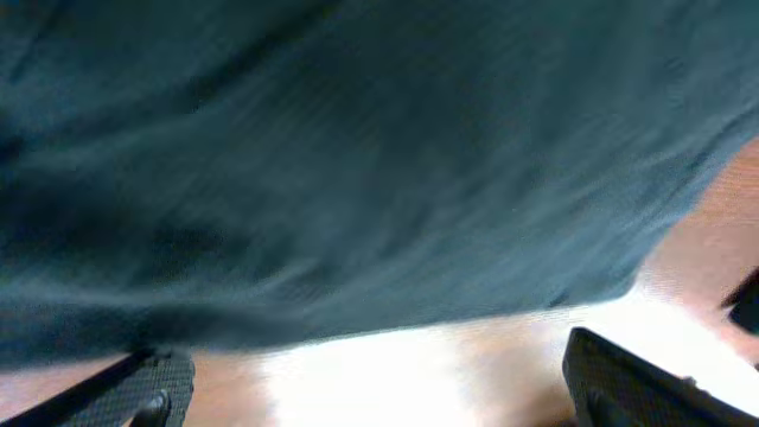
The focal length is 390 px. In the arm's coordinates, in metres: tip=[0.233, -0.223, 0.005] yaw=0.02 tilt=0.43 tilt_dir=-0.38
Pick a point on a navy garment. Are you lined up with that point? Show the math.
Navy garment: pixel (304, 170)
Going straight down, the gripper lands at: (349, 293)
Gap right in the picture ~ -0.009 m
Gap up in the picture ~ 0.042 m
Picture right, in the arm's axes = (cos(yaw), sin(yaw)) = (cos(0.02), sin(0.02)) = (1.000, 0.020)
Picture up, in the arm's axes = (-sin(yaw), cos(yaw)) = (-0.020, 1.000)
Move = gap right * picture right + gap up * picture up = -0.009 * (1.000, 0.020) + 0.042 * (-0.020, 1.000) = (-0.010, 0.042) m
Goal = tip + move = (0.233, -0.223) + (-0.010, 0.042) = (0.223, -0.181) m
Length of the move = sqrt((-0.010)**2 + 0.042**2) = 0.043 m
Lined up (within 0.02 m)? 0.043 >= 0.02, so no
